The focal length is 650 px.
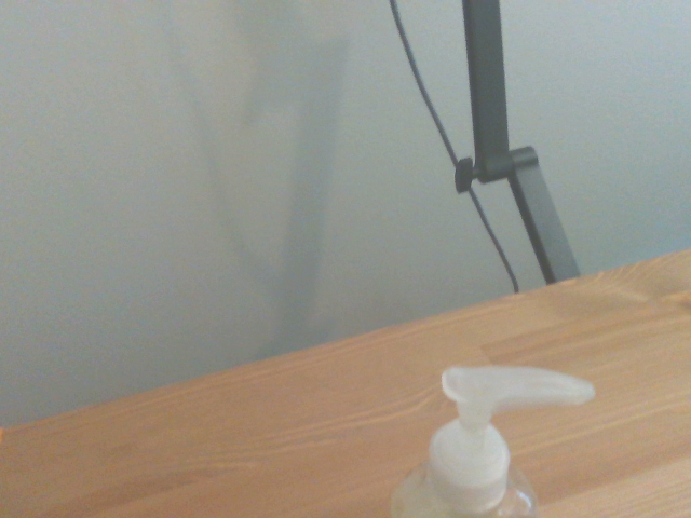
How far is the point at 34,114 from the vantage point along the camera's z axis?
0.644 metres

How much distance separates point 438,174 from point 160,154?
33.5 cm

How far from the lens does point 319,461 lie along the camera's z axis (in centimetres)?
40.7

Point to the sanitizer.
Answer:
[485,442]

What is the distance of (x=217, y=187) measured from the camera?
744 mm

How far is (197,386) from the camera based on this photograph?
0.461 metres

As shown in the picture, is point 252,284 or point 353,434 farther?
point 252,284

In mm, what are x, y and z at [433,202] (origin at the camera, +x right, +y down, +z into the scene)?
(117, -83, 839)

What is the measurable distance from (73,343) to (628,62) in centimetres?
76.6

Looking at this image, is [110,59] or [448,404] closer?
[448,404]

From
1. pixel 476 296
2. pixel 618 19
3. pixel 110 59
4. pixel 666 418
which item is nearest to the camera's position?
pixel 666 418

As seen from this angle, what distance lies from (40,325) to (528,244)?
65.0 centimetres

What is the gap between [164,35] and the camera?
24.92 inches

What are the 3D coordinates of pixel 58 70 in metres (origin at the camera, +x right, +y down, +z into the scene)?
(-0.269, -0.187, 0.626)

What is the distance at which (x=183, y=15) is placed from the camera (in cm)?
62.8

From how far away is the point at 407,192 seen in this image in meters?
0.820

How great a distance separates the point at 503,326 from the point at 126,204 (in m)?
0.444

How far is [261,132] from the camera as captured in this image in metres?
0.719
